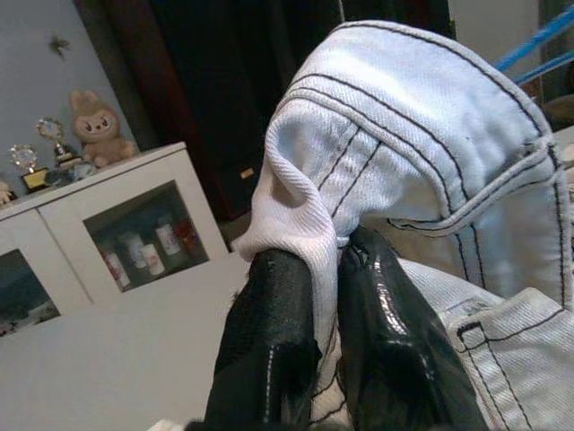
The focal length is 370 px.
What's the camera's distance to the folded denim at (404, 135)? Answer: 85 mm
Find the distance between the spot at pixel (543, 159) and the camera. Answer: 86 mm
Less than 59 mm between the lens and the spot at pixel (270, 228)? Answer yes or no. Answer: no
Quick one: depth of the spot at pixel (423, 203)? Answer: 91 mm
The spot at pixel (502, 172) is how far from the camera? Answer: 90 mm
